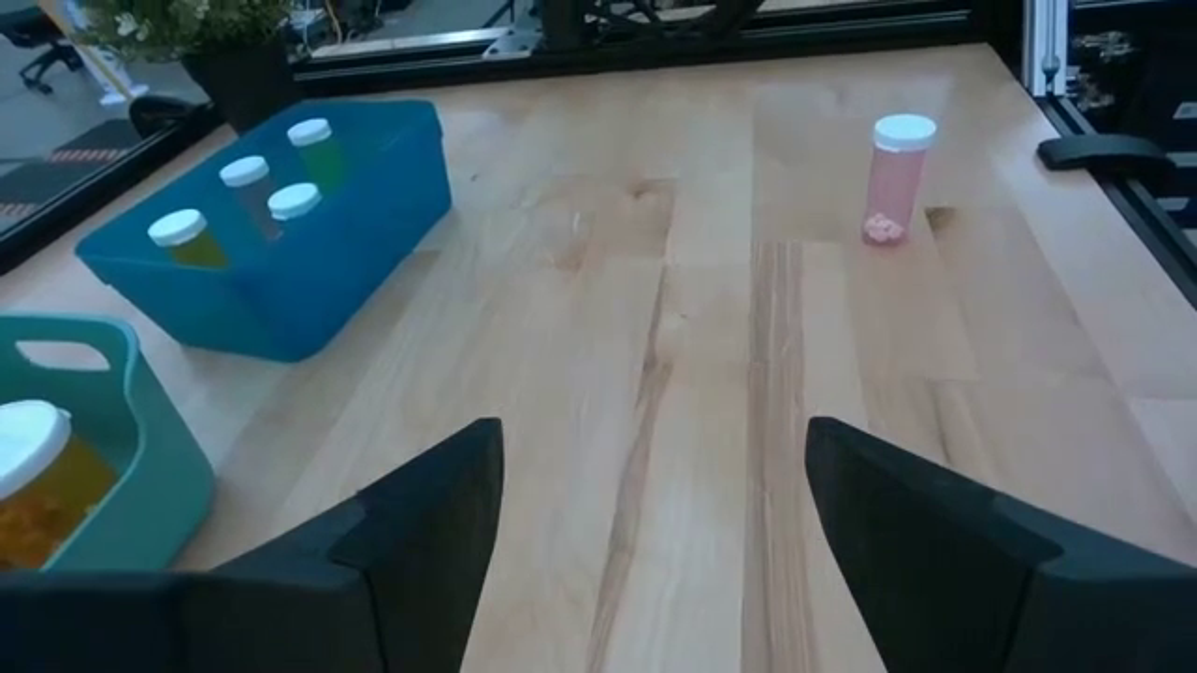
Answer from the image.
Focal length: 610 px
Quick check: the blue bin located at (x=268, y=307) wider than 12cm? (Y/N) Y
Wider than 5cm? I mean the pink translucent bottle. (Y/N) N
what length is the pink translucent bottle
Report lengths in cm. Reply in plain English. The real-world length of the pink translucent bottle comes to approximately 6.7cm.
How far back from the lens is the pink translucent bottle? Report lengths in cm. Reply in plain English. In this image, the depth of the pink translucent bottle is roughly 28.0cm.
Find which of the blue bin located at (x=268, y=307) and the white cap located at (x=34, y=423) lies farther from the camera. Reply in plain English. Between the blue bin located at (x=268, y=307) and the white cap located at (x=34, y=423), the object deeper in the scene is the blue bin.
